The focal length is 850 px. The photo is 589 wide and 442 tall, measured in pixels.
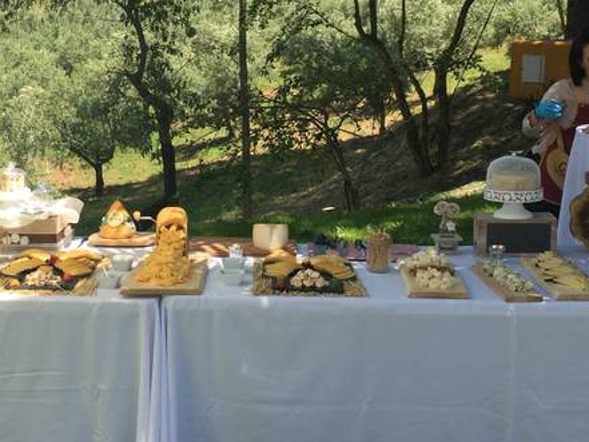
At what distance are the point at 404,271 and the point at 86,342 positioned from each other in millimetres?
1123

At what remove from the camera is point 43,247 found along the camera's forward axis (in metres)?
3.29

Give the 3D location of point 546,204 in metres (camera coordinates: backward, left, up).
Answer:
(-4.20, -1.20, 0.09)

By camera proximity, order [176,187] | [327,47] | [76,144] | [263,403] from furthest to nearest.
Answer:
[76,144] → [176,187] → [327,47] → [263,403]

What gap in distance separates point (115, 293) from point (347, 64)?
816 cm

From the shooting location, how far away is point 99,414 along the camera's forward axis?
286 centimetres

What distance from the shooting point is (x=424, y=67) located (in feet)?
36.5

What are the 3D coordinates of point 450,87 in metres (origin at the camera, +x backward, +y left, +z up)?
(-14.30, -2.58, 2.24)

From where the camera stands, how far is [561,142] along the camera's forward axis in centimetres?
397

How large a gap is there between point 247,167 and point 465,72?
443cm

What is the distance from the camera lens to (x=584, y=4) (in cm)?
1067

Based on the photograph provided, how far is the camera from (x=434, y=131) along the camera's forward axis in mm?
11707

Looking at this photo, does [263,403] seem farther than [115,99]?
No

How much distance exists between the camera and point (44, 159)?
54.3ft

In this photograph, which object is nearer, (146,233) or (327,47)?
(146,233)

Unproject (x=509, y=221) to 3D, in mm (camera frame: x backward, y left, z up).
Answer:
(-3255, -791, 6)

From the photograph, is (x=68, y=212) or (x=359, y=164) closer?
(x=68, y=212)

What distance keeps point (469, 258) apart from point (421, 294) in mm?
546

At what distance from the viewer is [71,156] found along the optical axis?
16.9 metres

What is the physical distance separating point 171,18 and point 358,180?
3563mm

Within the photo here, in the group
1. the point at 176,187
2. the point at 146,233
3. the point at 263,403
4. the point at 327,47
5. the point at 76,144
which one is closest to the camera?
the point at 263,403

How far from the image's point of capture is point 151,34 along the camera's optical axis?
36.5 ft

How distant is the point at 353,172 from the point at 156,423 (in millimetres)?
10137
